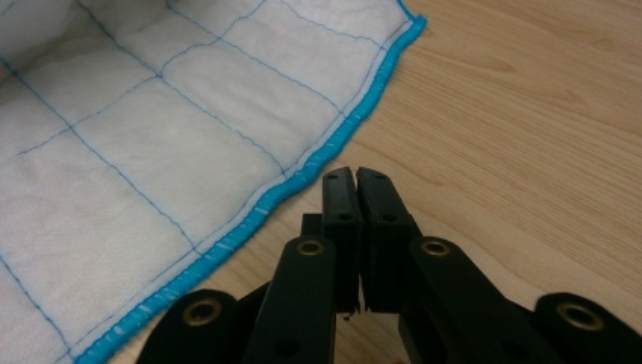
Compared with the cloth near x=152, y=137, the spot at x=405, y=29 is farther from the lens by 4 cm.
The spot at x=323, y=38 lies at roughly 18 cm from the camera.
The z-distance from the camera to the spot at x=130, y=251 is 12 cm.
In the real scene, the spot at x=610, y=305 and the spot at x=130, y=251 are separated by 18 cm, point to point.
The spot at x=514, y=273 is at a depth of 12 cm.
Seen from the camera, the spot at x=288, y=62 lies at a depth of 17 cm.
The spot at x=582, y=196 and the spot at x=610, y=305 differ in depth, and the closer of them is the spot at x=610, y=305.
The Euclidean distance from the cloth near x=152, y=137 to the spot at x=514, y=273 measures 16 cm.
